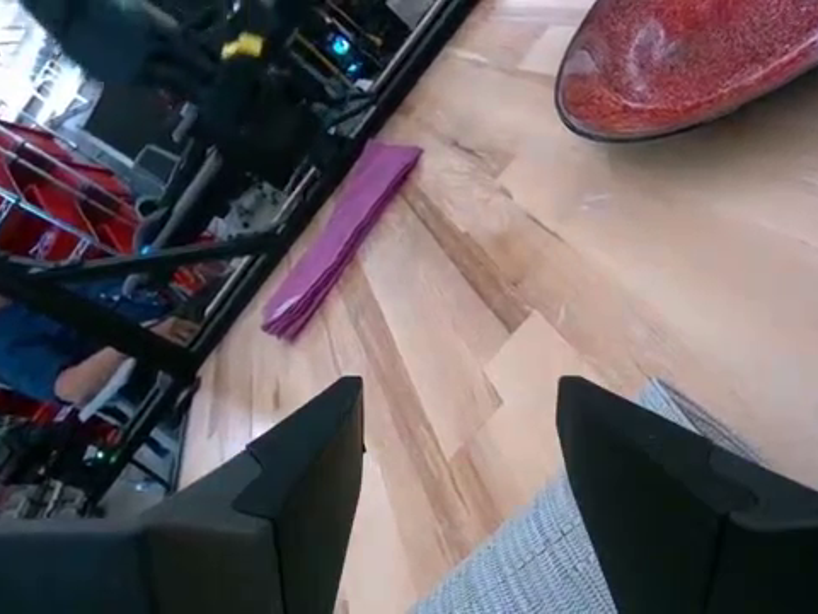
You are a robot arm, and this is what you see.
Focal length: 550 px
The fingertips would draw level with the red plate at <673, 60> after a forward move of 0.236 m.
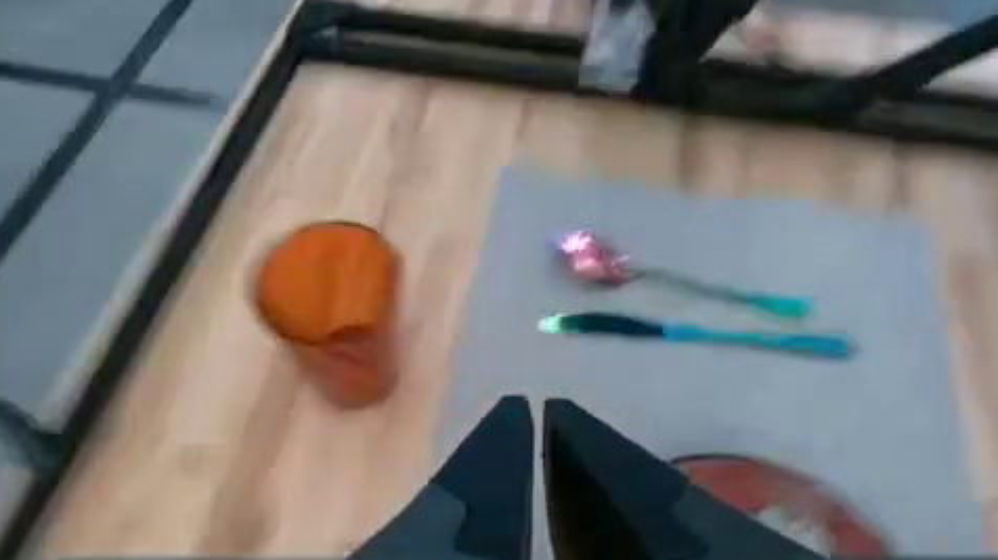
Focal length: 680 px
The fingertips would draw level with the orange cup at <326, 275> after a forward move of 0.306 m.
